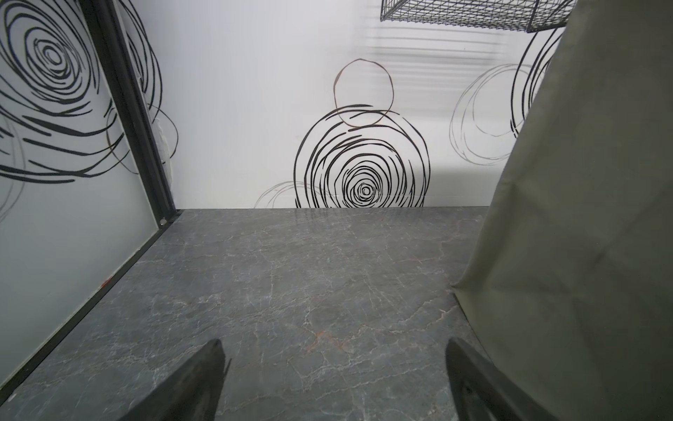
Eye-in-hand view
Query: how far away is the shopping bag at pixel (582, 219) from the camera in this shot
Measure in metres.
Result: 0.165 metres
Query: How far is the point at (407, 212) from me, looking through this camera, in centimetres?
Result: 49.8 centimetres
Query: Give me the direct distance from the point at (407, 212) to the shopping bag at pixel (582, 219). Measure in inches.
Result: 13.1 inches
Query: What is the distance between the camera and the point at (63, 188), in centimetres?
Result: 30.9 centimetres
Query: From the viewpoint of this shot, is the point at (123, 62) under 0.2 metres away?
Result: no
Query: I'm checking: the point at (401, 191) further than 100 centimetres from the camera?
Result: no
